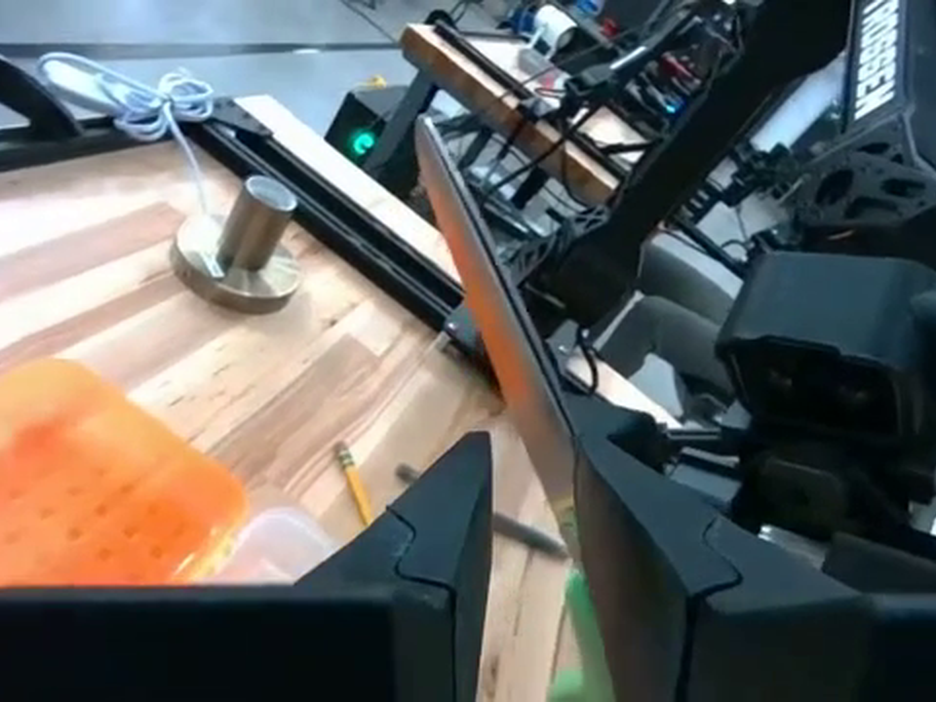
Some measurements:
Question: To find the yellow marker at (x=344, y=449) in the image after spotting the bright orange lid at (x=32, y=486), should I look left or right? Answer in JSON.
Answer: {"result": "right"}

Question: Swiping on a touchscreen showing this image from the yellow marker at (x=344, y=449) straight over to the bright orange lid at (x=32, y=486), would the swipe go right or left? Answer in JSON.
Answer: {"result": "left"}

Question: Suppose one were moved onto the camera's line of sight to the other, both keeping their distances. Which of the bright orange lid at (x=32, y=486) or the yellow marker at (x=344, y=449) would be blocked? Answer in JSON.
Answer: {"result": "the yellow marker"}

Question: Raising the minimum range of a depth filter until one of the yellow marker at (x=344, y=449) or the bright orange lid at (x=32, y=486) is dropped, which goes first? Answer in JSON.
Answer: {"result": "the bright orange lid"}

